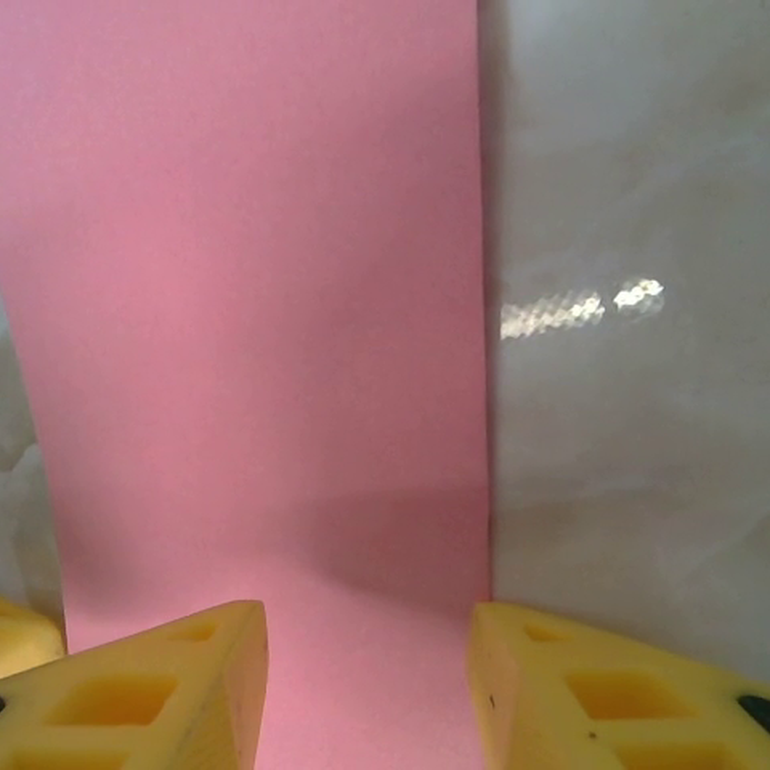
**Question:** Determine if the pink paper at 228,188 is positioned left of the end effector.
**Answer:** Yes.

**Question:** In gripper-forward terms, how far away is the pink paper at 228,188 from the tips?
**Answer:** 1.3 inches.

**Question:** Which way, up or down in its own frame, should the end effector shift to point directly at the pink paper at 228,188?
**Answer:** Up.

